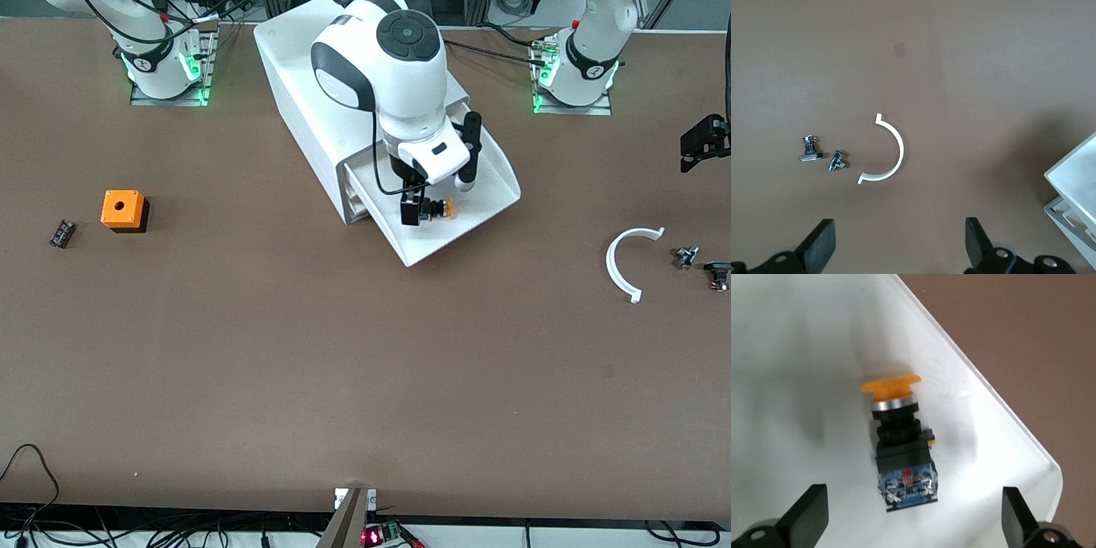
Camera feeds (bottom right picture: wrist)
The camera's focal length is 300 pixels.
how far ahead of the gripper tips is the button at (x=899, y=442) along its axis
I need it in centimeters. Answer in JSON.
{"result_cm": 2.5}
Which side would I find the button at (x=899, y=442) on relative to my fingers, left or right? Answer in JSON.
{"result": "left"}
